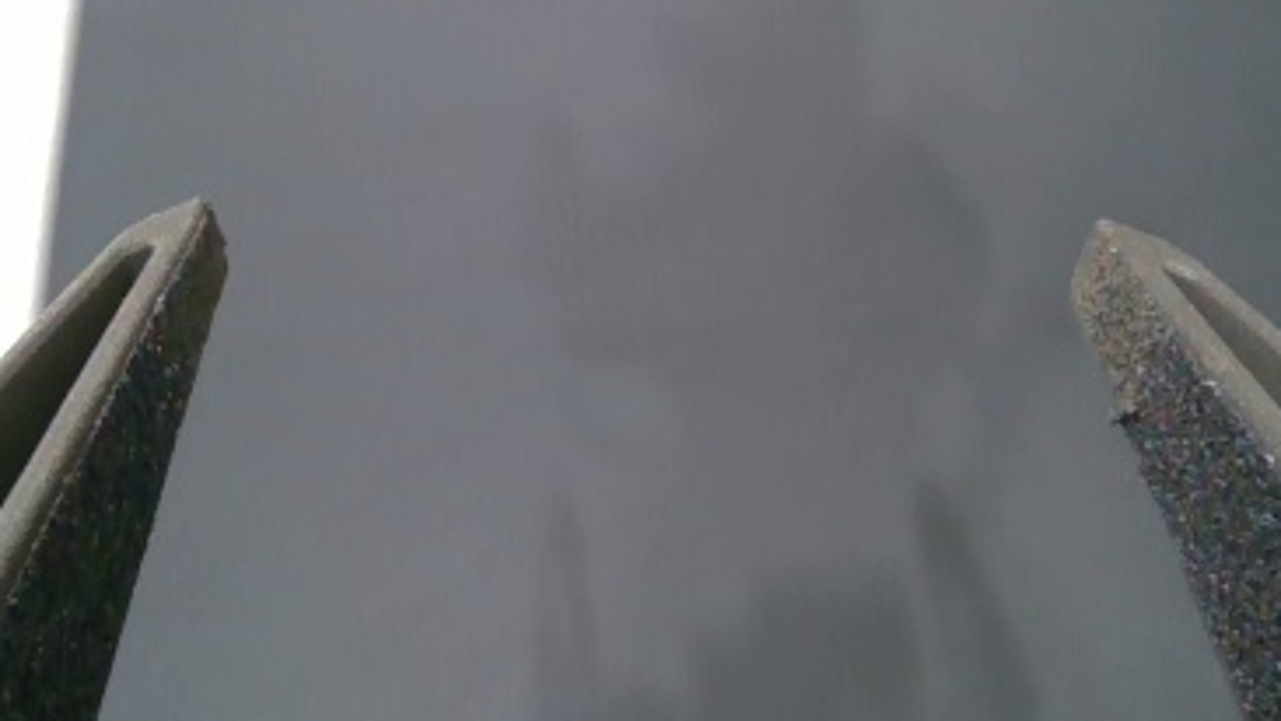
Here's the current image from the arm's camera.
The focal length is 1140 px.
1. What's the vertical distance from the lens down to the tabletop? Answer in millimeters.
~325 mm
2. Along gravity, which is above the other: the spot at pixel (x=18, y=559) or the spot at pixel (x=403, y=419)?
the spot at pixel (x=18, y=559)
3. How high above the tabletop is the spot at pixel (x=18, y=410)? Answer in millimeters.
~244 mm
